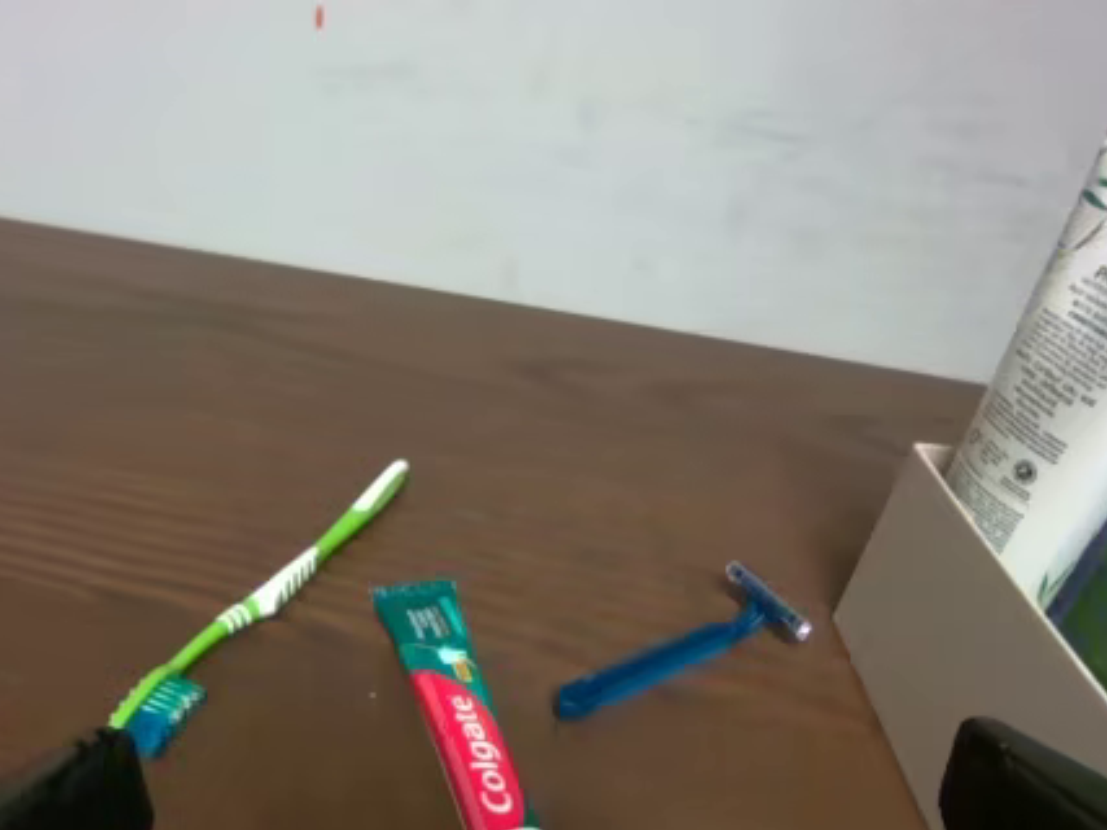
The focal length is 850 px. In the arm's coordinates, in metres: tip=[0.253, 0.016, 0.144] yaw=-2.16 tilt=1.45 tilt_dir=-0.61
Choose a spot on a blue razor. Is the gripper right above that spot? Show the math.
Blue razor: pixel (659, 662)
Spot straight below the gripper: below the image
Offset right in the image: about 0.077 m
Offset up in the image: about 0.171 m
Image right, in the arm's axes = (cos(yaw), sin(yaw)) = (cos(-2.16), sin(-2.16)) = (-0.556, -0.831)
Image up, in the arm's axes = (-sin(yaw), cos(yaw)) = (0.831, -0.556)
Move = offset right * image right + offset up * image up = 0.077 * (-0.556, -0.831) + 0.171 * (0.831, -0.556) = (0.099, -0.159) m
Target = tip + move = (0.253, 0.016) + (0.099, -0.159) = (0.352, -0.143) m
Distance to move = sqrt(0.099^2 + (-0.159)^2) = 0.187 m
Lined up (within 0.02 m)? 0.187 >= 0.02, so no
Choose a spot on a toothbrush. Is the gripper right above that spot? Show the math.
Toothbrush: pixel (151, 714)
Spot straight below the gripper: below the image
Offset right in the image: about -0.097 m
Offset up in the image: about 0.122 m
Image right, in the arm's axes = (cos(yaw), sin(yaw)) = (cos(-2.16), sin(-2.16)) = (-0.556, -0.831)
Image up, in the arm's axes = (-sin(yaw), cos(yaw)) = (0.831, -0.556)
Move = offset right * image right + offset up * image up = -0.097 * (-0.556, -0.831) + 0.122 * (0.831, -0.556) = (0.155, 0.013) m
Target = tip + move = (0.253, 0.016) + (0.155, 0.013) = (0.408, 0.029) m
Distance to move = sqrt(0.155^2 + 0.013^2) = 0.156 m
Lined up (within 0.02 m)? 0.156 >= 0.02, so no
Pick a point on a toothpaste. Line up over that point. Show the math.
Toothpaste: pixel (418, 608)
Spot straight below the gripper: below the image
Offset right in the image: about -0.017 m
Offset up in the image: about 0.181 m
Image right, in the arm's axes = (cos(yaw), sin(yaw)) = (cos(-2.16), sin(-2.16)) = (-0.556, -0.831)
Image up, in the arm's axes = (-sin(yaw), cos(yaw)) = (0.831, -0.556)
Move = offset right * image right + offset up * image up = -0.017 * (-0.556, -0.831) + 0.181 * (0.831, -0.556) = (0.160, -0.087) m
Target = tip + move = (0.253, 0.016) + (0.160, -0.087) = (0.413, -0.071) m
Distance to move = sqrt(0.160^2 + (-0.087)^2) = 0.182 m
Lined up to begin with (within 0.02 m)? 0.182 >= 0.02, so no
